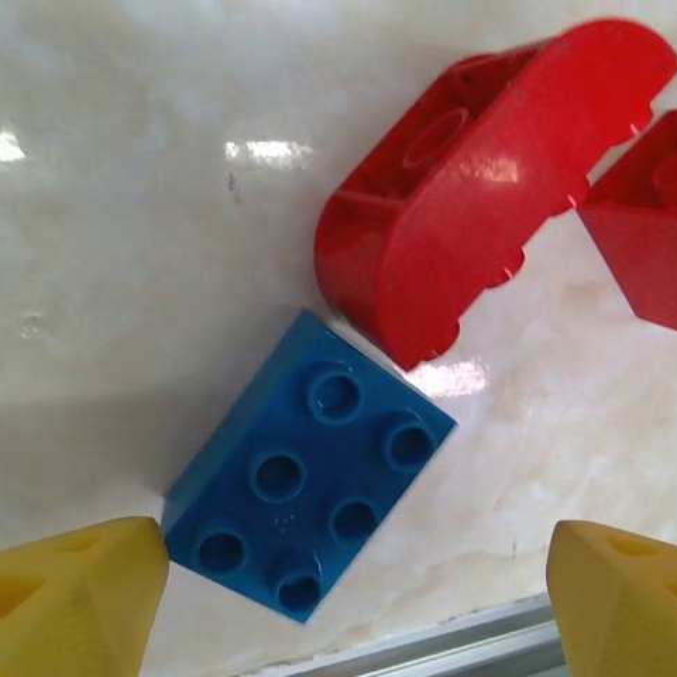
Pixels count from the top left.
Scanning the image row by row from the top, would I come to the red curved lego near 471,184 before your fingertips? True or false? true
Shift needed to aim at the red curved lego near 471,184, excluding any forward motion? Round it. 2 centimetres to the right, 6 centimetres up
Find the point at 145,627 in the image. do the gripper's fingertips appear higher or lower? higher
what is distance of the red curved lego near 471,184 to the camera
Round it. ~8 centimetres
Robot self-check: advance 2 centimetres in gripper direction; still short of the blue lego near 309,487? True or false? false
